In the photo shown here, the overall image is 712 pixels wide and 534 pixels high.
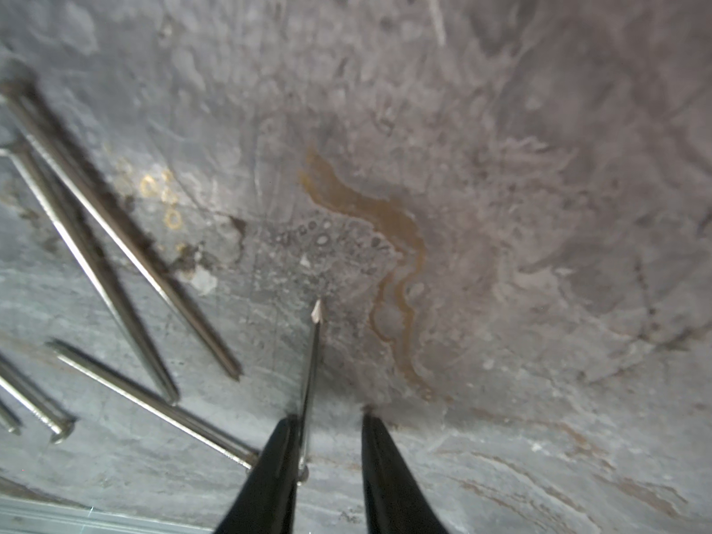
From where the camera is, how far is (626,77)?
0.05 meters

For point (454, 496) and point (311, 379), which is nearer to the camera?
point (311, 379)

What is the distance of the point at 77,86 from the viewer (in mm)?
47

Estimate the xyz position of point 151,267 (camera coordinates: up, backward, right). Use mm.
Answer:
(0, -66, -47)

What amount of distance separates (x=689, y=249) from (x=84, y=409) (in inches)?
6.61

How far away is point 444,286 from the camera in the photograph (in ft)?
0.23

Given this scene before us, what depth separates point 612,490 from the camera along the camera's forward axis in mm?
124

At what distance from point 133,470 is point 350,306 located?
0.12 m

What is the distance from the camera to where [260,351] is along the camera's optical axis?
8.1 cm

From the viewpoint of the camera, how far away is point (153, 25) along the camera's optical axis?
44 millimetres

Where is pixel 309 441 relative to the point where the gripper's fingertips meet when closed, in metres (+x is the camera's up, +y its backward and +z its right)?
(-0.007, -0.008, -0.011)

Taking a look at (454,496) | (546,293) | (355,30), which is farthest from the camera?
(454,496)

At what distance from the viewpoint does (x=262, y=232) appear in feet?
0.20

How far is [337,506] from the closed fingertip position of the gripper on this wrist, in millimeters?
57

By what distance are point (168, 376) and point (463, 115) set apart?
3.82 inches

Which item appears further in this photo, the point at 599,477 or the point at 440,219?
the point at 599,477

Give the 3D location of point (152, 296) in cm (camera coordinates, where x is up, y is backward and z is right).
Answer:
(-0.7, -7.0, -5.0)

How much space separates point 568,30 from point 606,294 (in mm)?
54

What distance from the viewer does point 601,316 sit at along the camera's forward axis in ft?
0.25

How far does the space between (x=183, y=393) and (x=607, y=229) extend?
116 mm

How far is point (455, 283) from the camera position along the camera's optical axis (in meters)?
0.07

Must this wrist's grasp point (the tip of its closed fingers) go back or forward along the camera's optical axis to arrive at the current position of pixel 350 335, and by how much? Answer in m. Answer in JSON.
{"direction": "back", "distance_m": 0.017}

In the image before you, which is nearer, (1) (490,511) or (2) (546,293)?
(2) (546,293)

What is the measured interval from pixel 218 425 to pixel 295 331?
0.05 m

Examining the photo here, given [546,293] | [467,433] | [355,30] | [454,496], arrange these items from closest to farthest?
[355,30] < [546,293] < [467,433] < [454,496]

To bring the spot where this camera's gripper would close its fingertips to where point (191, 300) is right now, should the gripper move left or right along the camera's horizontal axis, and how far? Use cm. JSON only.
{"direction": "left", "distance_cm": 3.5}

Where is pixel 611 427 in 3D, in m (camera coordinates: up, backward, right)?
(-0.048, -0.102, 0.082)
